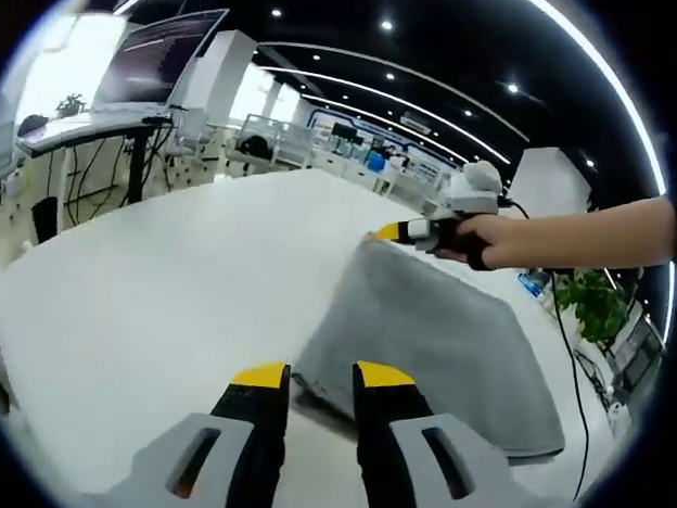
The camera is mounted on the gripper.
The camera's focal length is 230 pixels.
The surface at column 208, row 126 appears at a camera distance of 2.6 m.
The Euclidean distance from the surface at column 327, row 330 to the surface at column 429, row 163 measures 6.2 m.
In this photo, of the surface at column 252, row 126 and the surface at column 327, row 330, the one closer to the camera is the surface at column 327, row 330.
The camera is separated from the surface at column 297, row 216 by 0.4 m.
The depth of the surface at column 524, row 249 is 0.2 m.
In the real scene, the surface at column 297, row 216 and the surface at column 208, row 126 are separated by 3.4 m, point to point.
